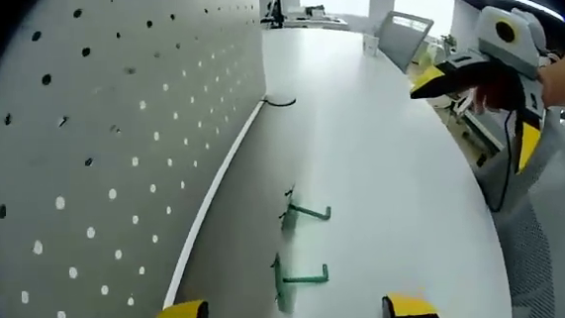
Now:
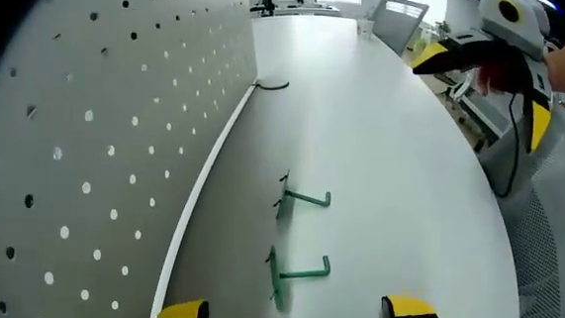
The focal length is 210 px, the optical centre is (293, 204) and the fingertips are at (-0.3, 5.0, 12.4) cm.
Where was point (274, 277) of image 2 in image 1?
[277, 281]
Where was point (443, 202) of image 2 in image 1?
[439, 217]
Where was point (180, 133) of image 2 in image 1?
[195, 147]
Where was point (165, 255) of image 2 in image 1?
[177, 259]
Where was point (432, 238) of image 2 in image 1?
[427, 250]
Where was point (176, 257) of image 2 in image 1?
[187, 261]
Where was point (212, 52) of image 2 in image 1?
[224, 69]
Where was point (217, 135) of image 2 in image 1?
[227, 150]
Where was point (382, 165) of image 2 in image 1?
[381, 181]
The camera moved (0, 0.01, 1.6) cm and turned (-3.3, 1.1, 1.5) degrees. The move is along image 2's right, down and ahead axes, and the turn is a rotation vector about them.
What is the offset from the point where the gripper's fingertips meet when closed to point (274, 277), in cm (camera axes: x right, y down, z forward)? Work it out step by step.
In image 1: (277, 281)
Lens distortion: small
Without the rotation = (277, 281) rotated by (3.3, -1.1, -1.5) degrees = (275, 268)
Parallax in y = 268 - 277 = -9 px, too small to triangulate
Estimated depth ≈ 13.9 cm
Right of the camera ≈ -1.3 cm
Down from the camera ≈ 5.1 cm
From the fingertips = (right, down, depth) - fingertips = (-1.3, 5.1, 13.9) - (-0.3, 5.0, 12.4) = (-1.0, 0.1, 1.5) cm
Is that point where the fingertips would close? maybe
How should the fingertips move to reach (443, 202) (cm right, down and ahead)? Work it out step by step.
In image 1: (439, 217)
Lens distortion: too large to triangulate
Estimated depth ≈ 17.7 cm
Right of the camera ≈ 15.7 cm
Down from the camera ≈ -0.2 cm
From the fingertips = (right, down, depth) - fingertips = (15.7, -0.2, 17.7) - (-0.3, 5.0, 12.4) = (16.0, -5.2, 5.3) cm
Is that point where the fingertips would close? no
